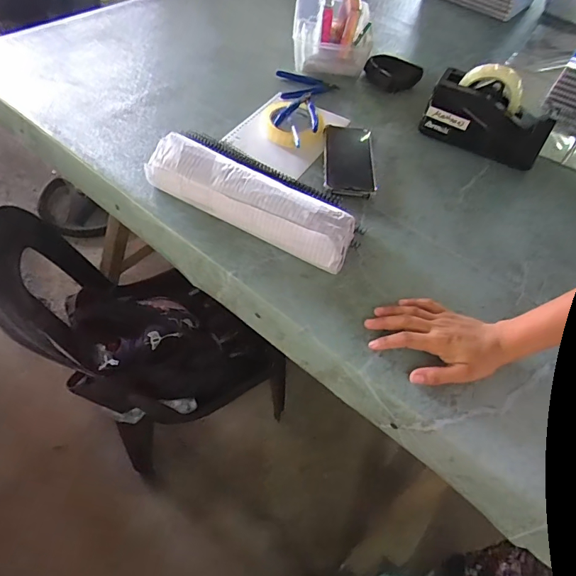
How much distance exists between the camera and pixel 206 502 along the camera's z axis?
1148 millimetres

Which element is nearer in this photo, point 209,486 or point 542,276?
point 542,276

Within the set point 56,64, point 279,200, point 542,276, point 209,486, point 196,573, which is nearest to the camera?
point 279,200

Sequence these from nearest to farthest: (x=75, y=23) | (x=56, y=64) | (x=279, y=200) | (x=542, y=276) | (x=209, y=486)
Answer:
(x=279, y=200)
(x=542, y=276)
(x=56, y=64)
(x=75, y=23)
(x=209, y=486)

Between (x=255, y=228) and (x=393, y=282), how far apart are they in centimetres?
19.7

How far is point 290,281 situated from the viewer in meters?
0.543

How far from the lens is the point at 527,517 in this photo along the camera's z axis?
432mm

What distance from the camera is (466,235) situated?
0.639 m

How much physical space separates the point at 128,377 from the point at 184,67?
1.954ft

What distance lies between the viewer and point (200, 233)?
57.2 cm

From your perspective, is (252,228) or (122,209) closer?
(252,228)

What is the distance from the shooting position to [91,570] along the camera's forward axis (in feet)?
3.301

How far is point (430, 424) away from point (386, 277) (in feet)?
0.651

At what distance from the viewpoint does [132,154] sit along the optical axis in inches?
25.61

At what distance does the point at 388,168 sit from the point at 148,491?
1011mm

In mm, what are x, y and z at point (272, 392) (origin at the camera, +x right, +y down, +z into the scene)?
(-48, 316, 1281)

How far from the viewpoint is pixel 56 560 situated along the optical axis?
39.72 inches

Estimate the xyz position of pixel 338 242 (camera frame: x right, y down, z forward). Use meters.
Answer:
(0.061, -0.055, 0.517)

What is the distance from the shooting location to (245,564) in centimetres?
108.7

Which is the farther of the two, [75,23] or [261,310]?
[75,23]

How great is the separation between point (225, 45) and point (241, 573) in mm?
1251

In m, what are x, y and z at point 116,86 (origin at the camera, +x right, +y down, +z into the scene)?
(-0.307, -0.362, 0.762)

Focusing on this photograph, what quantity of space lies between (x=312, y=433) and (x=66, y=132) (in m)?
1.003
